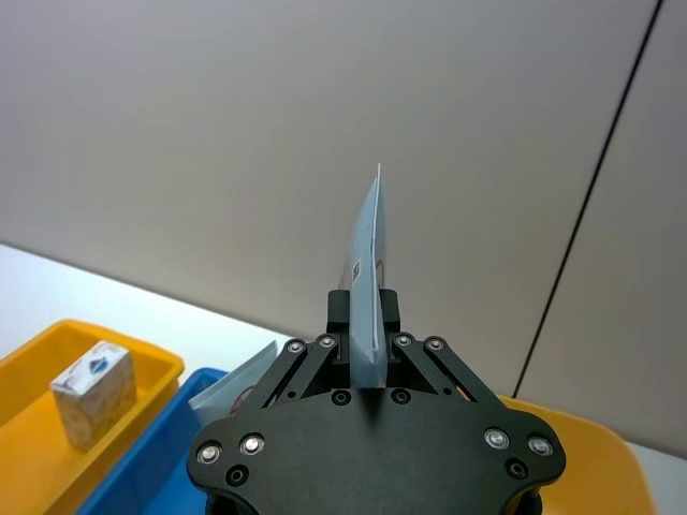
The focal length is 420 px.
Could you figure out which of the point at x=287, y=90 and the point at x=303, y=332 is farther away? Reply in plain English. The point at x=303, y=332 sits farther back.
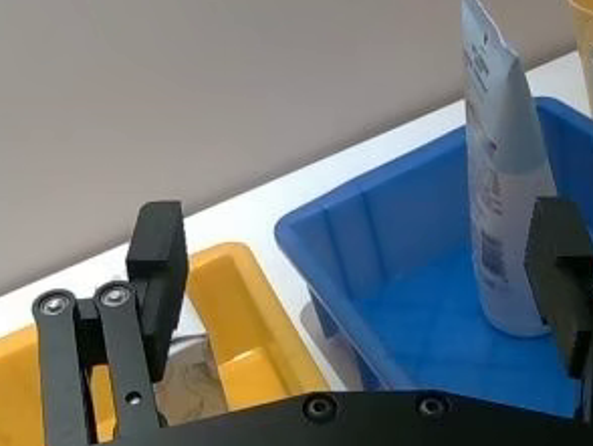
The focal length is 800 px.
Could you figure out which of the point at x=406, y=247 and the point at x=390, y=370 is farther away? Reply in plain English. The point at x=406, y=247 sits farther back.
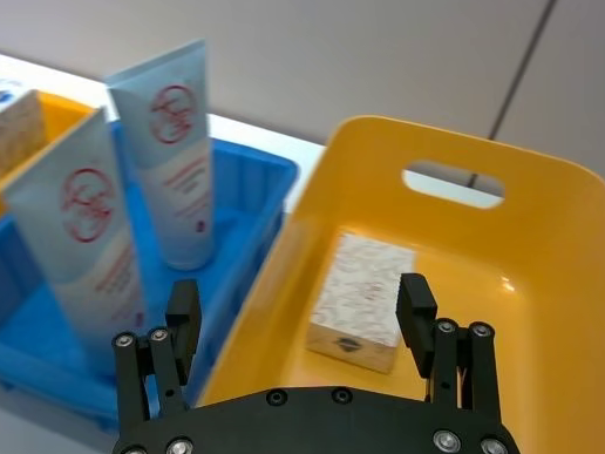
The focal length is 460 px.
Could you figure out which of the point at x=79, y=219 and the point at x=419, y=451 is farther away? Reply in plain English. The point at x=79, y=219 sits farther back.
